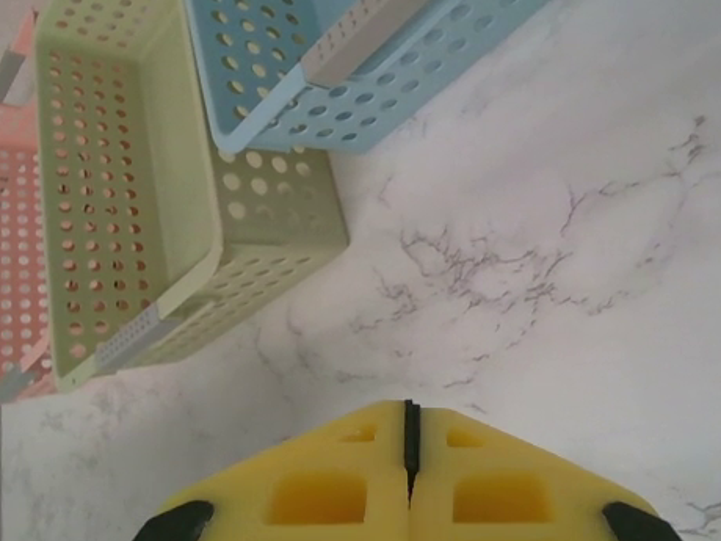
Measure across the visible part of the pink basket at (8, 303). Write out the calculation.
Physical span ≈ 30.4 cm
Opposite edges: (10, 46), (10, 400)
Span in the image = 400 - 46 = 354 px
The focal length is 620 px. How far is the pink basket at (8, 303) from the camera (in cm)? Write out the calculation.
Depth = focal length · physical span / span in the image = 620 · 30.4 / 354 = 53.2 cm
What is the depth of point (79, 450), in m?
0.558
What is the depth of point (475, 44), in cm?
26.3
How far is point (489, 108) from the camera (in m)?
0.273
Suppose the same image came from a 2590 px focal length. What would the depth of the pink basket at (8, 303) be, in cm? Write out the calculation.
Depth = focal length · physical span / span in the image = 2590 · 30.4 / 354 = 222.4 cm
